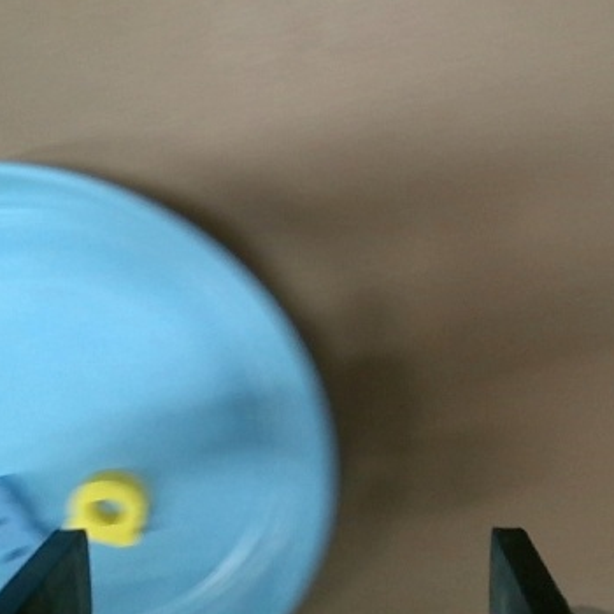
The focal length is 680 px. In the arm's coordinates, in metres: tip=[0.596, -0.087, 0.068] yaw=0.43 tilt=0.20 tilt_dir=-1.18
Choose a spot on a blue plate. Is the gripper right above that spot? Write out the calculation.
Blue plate: pixel (27, 327)
Going straight down, the gripper lands at: (303, 438)
Gap right in the image ≈ -0.090 m
Gap up in the image ≈ 0.034 m
Image right, in the arm's axes = (cos(yaw), sin(yaw)) = (cos(0.43), sin(0.43)) = (0.909, 0.417)
Image up, in the arm's axes = (-sin(yaw), cos(yaw)) = (-0.417, 0.909)
Move = gap right × image right + gap up × image up = -0.090 × (0.909, 0.417) + 0.034 × (-0.417, 0.909) = (-0.096, -0.007) m
Goal = tip + move = (0.596, -0.087) + (-0.096, -0.007) = (0.500, -0.094) m
Distance to move = √((-0.096)² + (-0.007)²) = 0.096 m
Lined up (within 0.02 m)? 0.096 ≥ 0.02, so no
